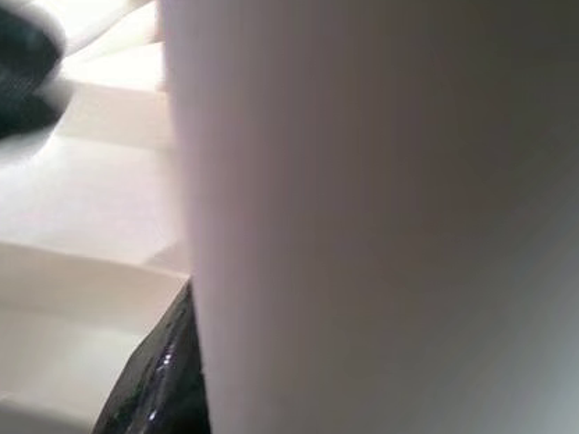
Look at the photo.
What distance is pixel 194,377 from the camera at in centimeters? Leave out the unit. 6.4
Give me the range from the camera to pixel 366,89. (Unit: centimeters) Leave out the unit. 4.6
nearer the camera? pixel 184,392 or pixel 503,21 pixel 503,21
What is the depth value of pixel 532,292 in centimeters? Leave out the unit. 4.8
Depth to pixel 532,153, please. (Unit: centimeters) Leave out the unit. 4.4
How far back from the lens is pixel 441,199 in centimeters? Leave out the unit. 4.7
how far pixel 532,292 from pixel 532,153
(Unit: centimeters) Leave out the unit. 1.3
